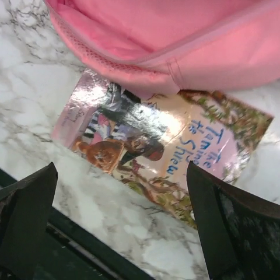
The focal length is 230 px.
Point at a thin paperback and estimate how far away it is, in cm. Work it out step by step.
Position in the image: (176, 146)
Edge pixels: (78, 81), (239, 176)
Size in pixels = √((239 − 78)² + (176 − 81)²) = 187 px
Physical size ≈ 19.7 cm
Distance from the camera = focal length × physical size / size in pixels = 230 × 19.7 / 187 = 24.2 cm
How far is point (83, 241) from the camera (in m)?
0.277
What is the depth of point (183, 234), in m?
0.242
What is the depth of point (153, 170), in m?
0.237
